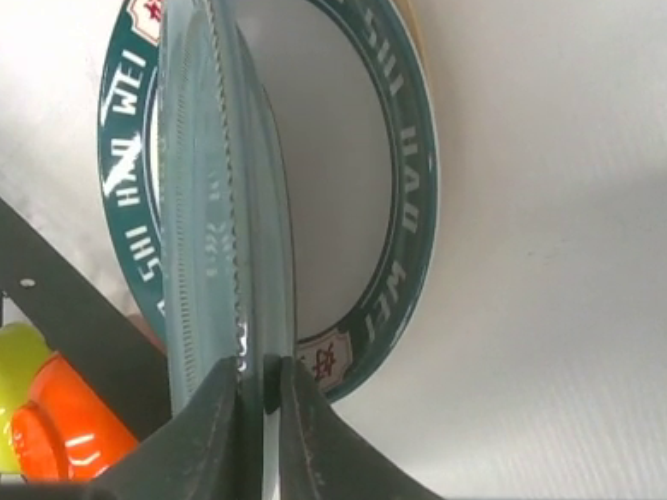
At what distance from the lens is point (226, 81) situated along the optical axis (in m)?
0.132

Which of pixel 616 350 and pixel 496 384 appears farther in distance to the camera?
pixel 496 384

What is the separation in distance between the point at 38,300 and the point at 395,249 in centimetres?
22.5

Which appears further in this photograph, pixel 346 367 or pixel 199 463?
pixel 346 367

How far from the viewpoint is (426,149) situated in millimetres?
214

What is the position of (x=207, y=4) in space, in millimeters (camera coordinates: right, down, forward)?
(-28, -54, 149)

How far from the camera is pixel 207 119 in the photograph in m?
0.167

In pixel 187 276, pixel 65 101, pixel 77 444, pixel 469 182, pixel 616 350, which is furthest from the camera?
pixel 65 101

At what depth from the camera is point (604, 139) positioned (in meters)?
0.213

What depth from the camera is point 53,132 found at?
0.427 meters

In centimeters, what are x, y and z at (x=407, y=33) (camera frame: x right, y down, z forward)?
(2.2, -6.6, 21.1)

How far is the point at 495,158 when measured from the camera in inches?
9.27

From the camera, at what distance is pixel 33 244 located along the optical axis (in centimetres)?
41.2

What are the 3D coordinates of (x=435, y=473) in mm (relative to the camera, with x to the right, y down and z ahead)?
(42, 92, 275)

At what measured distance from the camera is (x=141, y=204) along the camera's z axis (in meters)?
0.338

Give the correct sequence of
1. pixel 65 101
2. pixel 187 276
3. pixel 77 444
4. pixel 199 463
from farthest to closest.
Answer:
pixel 65 101 → pixel 77 444 → pixel 187 276 → pixel 199 463

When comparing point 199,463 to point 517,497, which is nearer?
point 199,463

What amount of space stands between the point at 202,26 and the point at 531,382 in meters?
0.164

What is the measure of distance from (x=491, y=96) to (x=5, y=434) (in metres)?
0.363

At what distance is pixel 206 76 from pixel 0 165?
392 mm

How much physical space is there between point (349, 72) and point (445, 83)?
34 millimetres

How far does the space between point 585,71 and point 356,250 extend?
0.098m

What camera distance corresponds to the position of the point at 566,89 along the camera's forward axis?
0.711 ft
